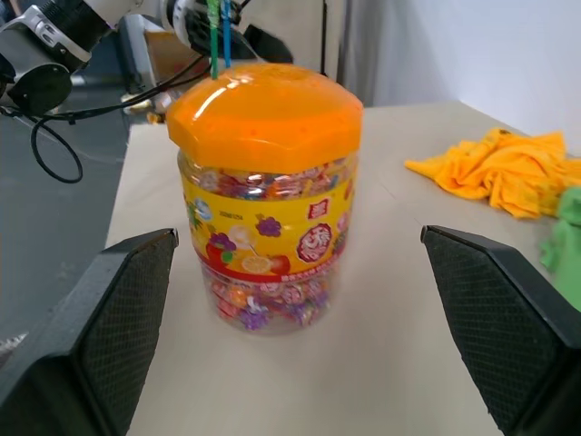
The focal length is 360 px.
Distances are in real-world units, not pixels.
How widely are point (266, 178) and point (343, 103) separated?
0.08m

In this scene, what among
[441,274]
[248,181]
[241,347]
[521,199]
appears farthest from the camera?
[521,199]

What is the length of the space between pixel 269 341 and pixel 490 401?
0.28 metres

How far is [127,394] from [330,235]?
0.729ft

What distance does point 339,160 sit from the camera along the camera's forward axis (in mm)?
245

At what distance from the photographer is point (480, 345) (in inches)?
2.92

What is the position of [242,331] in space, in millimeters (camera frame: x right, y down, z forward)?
(-38, 110, 340)

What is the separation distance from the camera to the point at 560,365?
0.06 m

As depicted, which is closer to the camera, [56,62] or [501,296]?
[501,296]

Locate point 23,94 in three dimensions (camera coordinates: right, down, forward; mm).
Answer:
(-243, -114, 332)

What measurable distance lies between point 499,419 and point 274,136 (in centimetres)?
18.3

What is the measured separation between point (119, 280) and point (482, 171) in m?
0.55

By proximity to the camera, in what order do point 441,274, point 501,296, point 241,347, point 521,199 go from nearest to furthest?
point 501,296 < point 441,274 < point 241,347 < point 521,199

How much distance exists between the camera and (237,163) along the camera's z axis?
231mm

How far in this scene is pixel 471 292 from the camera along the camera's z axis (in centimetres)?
7.8

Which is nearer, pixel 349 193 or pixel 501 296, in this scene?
pixel 501 296

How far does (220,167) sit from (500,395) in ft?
0.65

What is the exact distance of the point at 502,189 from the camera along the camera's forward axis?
0.49 m

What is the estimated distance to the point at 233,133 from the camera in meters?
0.22

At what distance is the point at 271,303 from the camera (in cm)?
30.8

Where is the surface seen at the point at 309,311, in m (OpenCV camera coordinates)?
(0.024, 0.086, 0.323)

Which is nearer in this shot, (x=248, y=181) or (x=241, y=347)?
(x=248, y=181)

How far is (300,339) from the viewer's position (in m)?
0.33
